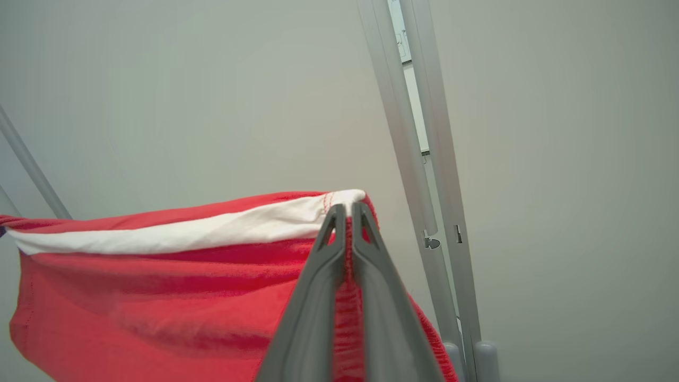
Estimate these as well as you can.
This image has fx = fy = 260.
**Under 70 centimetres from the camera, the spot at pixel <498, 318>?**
yes

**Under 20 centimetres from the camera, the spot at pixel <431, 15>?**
no

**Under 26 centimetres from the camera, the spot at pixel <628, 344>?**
no

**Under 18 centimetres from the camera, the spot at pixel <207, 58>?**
no

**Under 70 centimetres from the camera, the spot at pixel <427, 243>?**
yes

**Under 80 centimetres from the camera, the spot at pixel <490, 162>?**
yes

